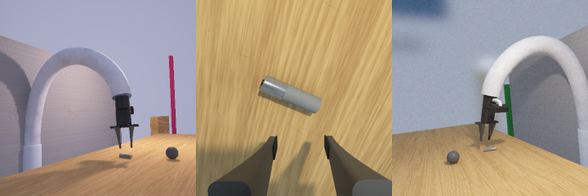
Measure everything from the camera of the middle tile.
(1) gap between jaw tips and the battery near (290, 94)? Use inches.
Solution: Around 1.5 inches to the battery near (290, 94).
